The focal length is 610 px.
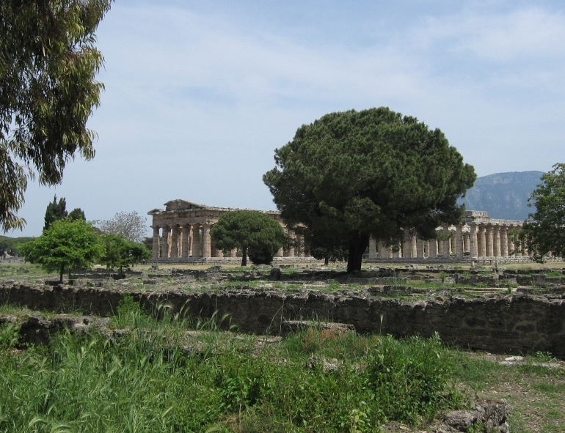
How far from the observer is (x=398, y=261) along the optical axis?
79.1 m

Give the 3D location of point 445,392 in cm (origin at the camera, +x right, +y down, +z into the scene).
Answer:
(158, 171, 594)

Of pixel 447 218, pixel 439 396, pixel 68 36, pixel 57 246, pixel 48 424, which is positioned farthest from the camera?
pixel 447 218

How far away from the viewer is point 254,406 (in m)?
5.45

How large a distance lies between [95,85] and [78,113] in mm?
626

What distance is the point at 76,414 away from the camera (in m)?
4.99

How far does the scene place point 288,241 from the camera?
42375mm

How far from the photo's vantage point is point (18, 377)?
600cm

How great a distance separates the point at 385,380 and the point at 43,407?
3.16 m

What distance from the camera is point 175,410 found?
5.21m

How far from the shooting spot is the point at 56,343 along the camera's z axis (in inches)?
323

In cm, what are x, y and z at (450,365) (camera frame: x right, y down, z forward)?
(175, 156, 634)

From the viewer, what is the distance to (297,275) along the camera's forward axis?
1431 inches

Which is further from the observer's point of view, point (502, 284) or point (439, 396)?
point (502, 284)

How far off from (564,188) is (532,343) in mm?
24839

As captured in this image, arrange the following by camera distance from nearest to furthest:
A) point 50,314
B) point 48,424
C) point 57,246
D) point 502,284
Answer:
point 48,424 < point 50,314 < point 502,284 < point 57,246

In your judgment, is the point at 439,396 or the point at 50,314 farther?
the point at 50,314

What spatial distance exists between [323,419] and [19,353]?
5.86 meters

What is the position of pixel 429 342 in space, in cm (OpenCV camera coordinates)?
(182, 156, 756)

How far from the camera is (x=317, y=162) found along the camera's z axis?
34.2m

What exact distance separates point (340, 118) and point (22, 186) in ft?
92.4

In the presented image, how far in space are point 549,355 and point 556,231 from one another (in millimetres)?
25328

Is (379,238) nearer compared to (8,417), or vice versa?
(8,417)
